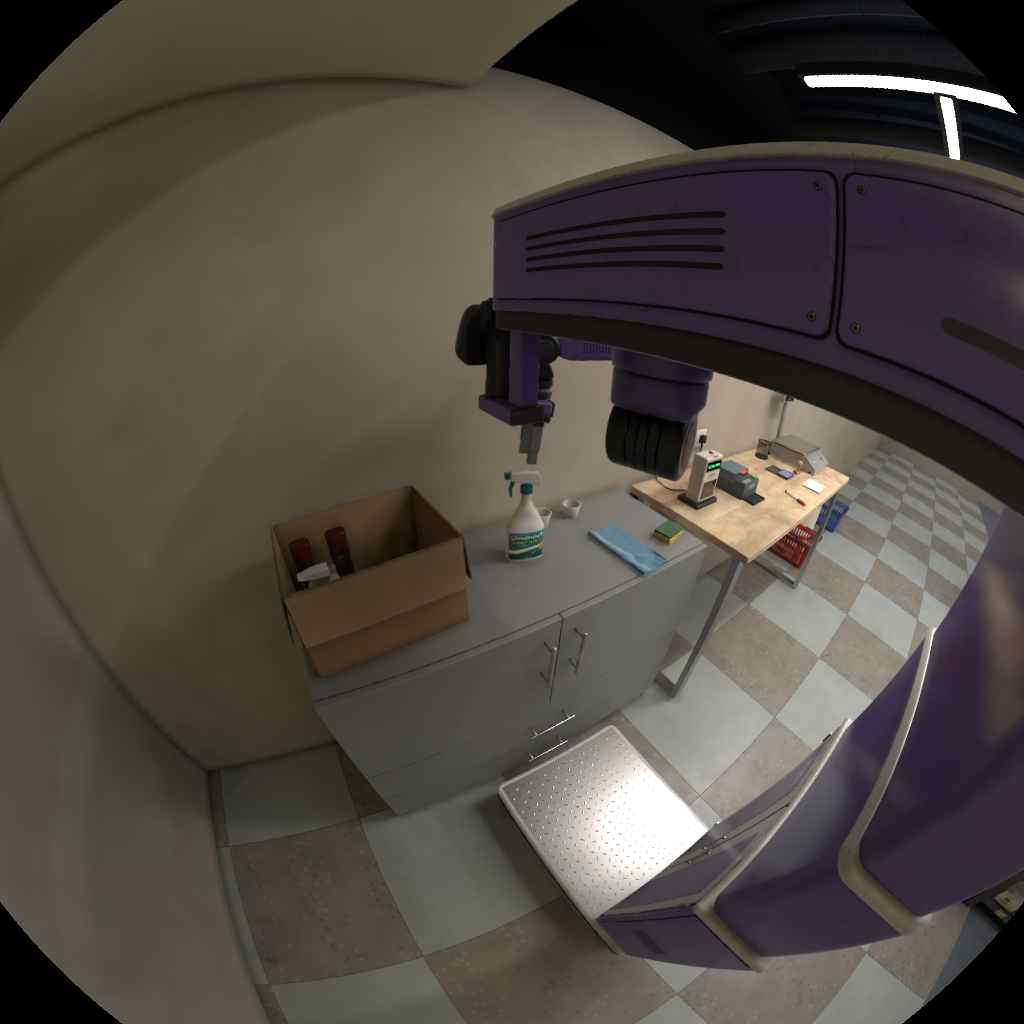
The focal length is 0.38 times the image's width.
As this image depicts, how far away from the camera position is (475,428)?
106.7cm

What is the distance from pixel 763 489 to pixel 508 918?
2.017 m

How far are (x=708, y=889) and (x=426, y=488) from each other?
1.108 metres

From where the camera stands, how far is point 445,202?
0.720 meters

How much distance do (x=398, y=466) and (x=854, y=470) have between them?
6465mm

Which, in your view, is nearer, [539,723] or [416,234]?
[416,234]

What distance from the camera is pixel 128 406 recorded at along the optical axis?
0.551 m

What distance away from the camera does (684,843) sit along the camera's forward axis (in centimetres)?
85.4

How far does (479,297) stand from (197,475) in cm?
83.7

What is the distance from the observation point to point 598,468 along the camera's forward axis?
4.557ft

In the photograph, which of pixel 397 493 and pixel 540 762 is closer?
pixel 397 493

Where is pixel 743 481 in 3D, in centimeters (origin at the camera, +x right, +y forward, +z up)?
(96.9, 142.3, 12.8)

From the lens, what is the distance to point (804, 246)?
0.119 meters

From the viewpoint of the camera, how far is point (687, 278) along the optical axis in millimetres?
188

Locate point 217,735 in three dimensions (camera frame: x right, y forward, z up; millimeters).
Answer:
(-1159, 1035, -880)

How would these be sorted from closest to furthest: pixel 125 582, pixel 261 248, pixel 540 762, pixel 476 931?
pixel 261 248, pixel 125 582, pixel 476 931, pixel 540 762

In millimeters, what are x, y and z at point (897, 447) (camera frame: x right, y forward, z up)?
(8434, 5403, 1411)

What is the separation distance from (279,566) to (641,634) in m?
1.079

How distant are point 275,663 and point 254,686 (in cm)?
15.0

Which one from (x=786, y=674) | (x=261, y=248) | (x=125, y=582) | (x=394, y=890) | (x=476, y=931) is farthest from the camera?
(x=786, y=674)

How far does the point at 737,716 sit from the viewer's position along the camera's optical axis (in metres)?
1.445

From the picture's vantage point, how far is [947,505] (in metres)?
3.438

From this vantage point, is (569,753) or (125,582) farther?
(569,753)
